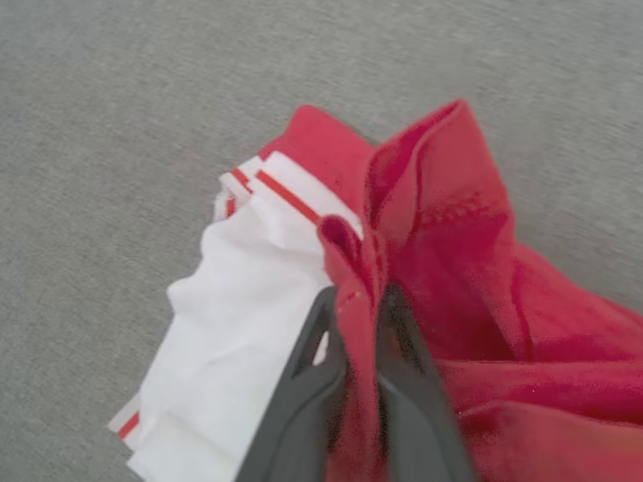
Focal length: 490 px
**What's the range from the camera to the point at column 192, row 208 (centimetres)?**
20.7 centimetres

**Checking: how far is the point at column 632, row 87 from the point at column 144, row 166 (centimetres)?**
20.6 centimetres

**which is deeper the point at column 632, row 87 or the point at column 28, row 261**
the point at column 28, row 261

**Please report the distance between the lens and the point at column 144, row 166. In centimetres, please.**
21.6 centimetres

